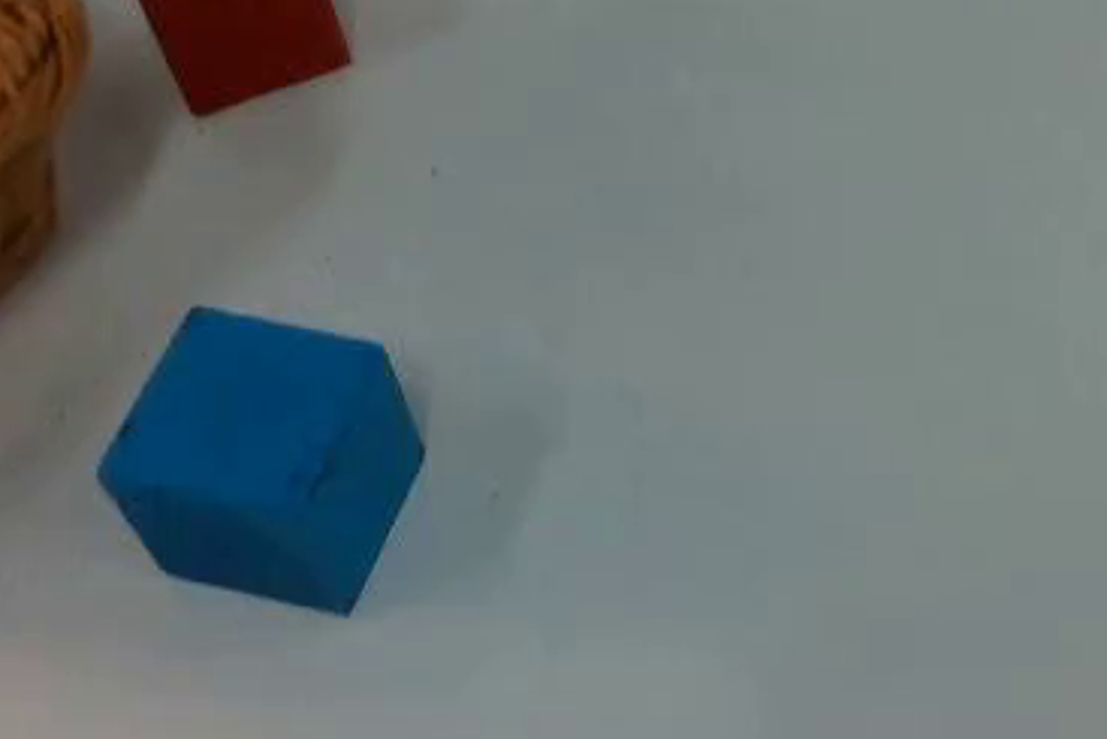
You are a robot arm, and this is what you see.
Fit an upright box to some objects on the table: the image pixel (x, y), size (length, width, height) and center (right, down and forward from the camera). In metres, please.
blue cube: [260, 456], [0.051, 0.051, 0.048], [-0.064, 0.026, 0.451] m

